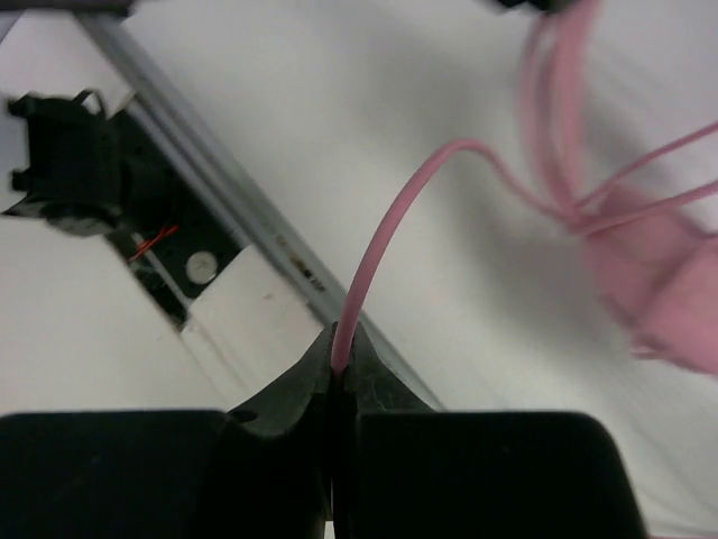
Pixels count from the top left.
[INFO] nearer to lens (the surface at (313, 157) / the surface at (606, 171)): surface at (606, 171)
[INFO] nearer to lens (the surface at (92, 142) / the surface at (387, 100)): surface at (92, 142)
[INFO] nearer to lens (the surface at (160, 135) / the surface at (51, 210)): surface at (51, 210)
